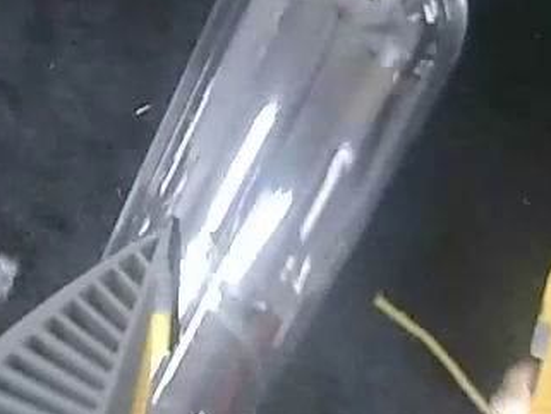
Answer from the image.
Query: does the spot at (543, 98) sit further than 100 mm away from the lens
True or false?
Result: True.
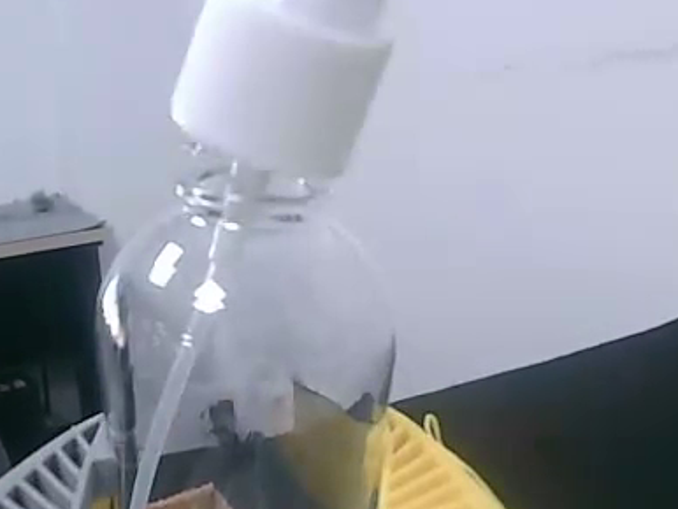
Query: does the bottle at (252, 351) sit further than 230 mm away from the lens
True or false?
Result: False.
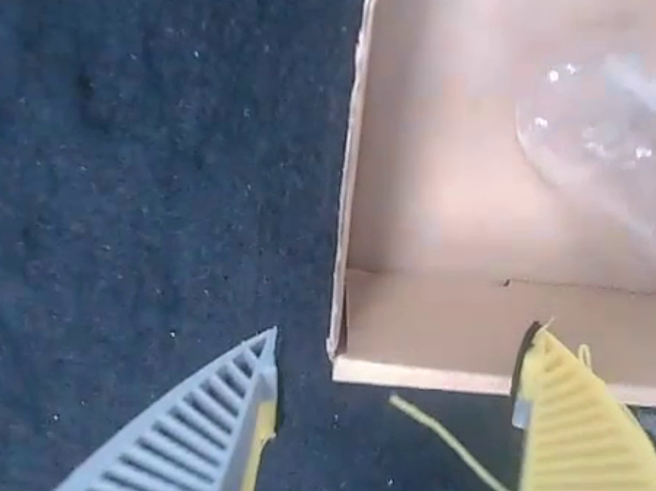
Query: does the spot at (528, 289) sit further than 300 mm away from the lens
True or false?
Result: False.
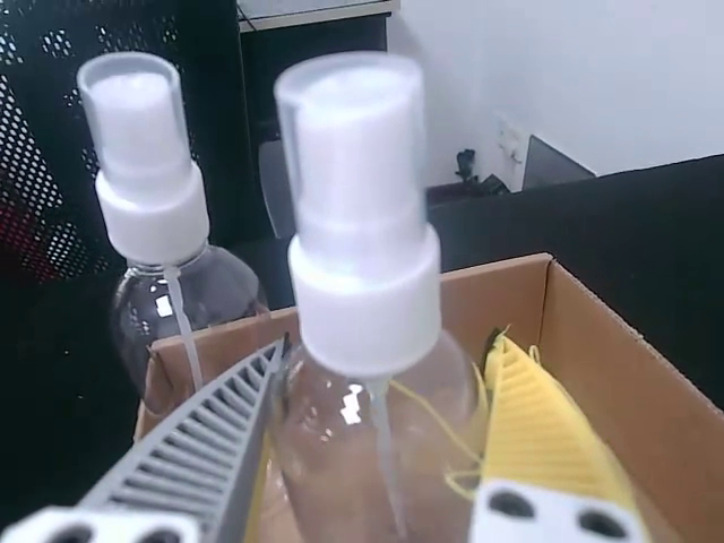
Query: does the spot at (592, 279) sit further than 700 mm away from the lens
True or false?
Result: False.
